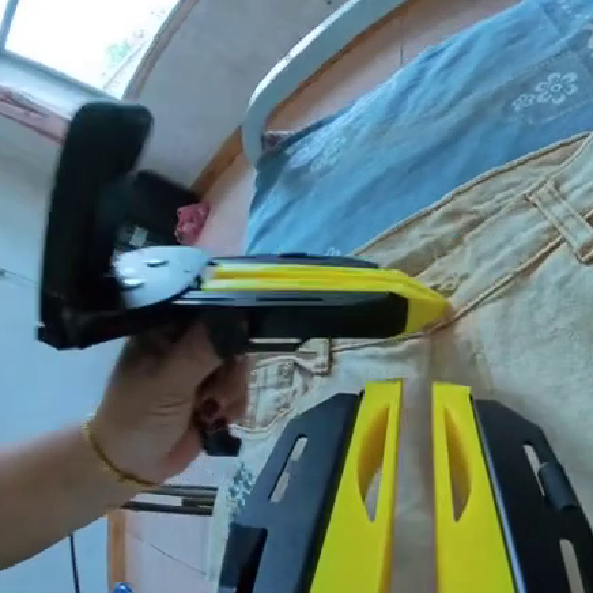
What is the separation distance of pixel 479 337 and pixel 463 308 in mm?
27

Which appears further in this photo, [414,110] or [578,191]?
[414,110]

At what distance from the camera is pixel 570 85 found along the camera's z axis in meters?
0.261

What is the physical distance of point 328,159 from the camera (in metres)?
0.537

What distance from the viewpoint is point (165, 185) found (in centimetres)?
381.3

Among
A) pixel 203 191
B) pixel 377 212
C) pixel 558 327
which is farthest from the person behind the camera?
pixel 203 191

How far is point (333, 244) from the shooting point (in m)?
0.440

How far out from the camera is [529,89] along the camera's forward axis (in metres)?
0.298

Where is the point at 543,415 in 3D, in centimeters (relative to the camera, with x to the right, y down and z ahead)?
(14.5, 6.7, 18.8)

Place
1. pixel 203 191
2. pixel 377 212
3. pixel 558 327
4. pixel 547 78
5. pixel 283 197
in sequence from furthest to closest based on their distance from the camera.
pixel 203 191 > pixel 283 197 > pixel 377 212 > pixel 547 78 > pixel 558 327

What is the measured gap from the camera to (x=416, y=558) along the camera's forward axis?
0.189 m

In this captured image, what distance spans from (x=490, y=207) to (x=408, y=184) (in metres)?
0.111

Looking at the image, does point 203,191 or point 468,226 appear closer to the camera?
point 468,226

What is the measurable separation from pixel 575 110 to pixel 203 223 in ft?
11.737

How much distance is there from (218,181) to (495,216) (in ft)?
12.256

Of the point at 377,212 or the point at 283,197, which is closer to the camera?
the point at 377,212

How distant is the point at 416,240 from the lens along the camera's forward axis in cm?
33.7

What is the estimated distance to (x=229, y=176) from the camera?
353.4cm

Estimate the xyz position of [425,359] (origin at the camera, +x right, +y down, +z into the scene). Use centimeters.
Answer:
(9.3, 4.5, 26.9)

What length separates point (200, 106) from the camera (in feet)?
10.134

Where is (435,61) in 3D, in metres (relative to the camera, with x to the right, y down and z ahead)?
(0.152, -0.312, 0.441)

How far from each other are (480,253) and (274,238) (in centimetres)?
34.1

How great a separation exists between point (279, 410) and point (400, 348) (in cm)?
15.8
